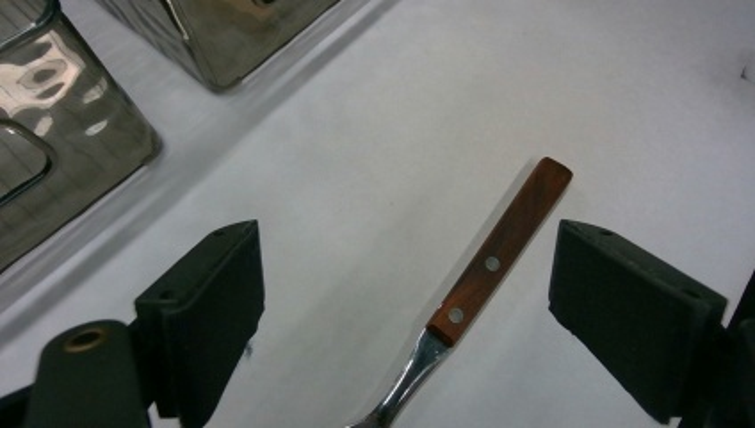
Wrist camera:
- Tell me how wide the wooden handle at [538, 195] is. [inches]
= 0.6
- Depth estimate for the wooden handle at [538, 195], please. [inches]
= 6.9
